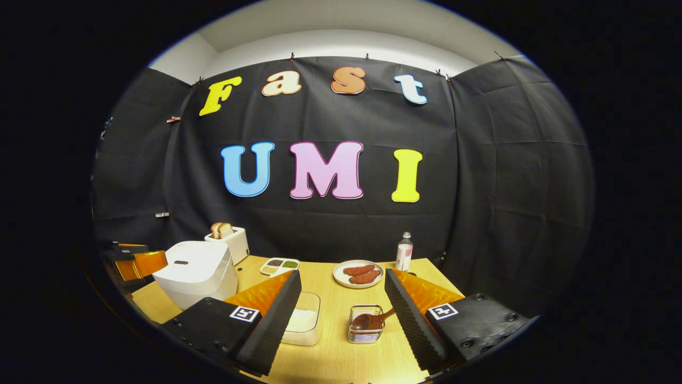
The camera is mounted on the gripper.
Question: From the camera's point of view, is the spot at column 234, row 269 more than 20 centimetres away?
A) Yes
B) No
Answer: A) Yes

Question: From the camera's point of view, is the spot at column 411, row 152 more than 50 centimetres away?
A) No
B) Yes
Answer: B) Yes

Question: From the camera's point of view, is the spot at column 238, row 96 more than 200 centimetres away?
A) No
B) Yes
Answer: A) No

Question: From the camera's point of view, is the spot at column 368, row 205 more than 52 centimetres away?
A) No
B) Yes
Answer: B) Yes

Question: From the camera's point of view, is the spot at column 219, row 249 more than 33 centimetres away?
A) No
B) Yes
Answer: B) Yes

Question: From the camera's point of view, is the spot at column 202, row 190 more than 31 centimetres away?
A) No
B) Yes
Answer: B) Yes

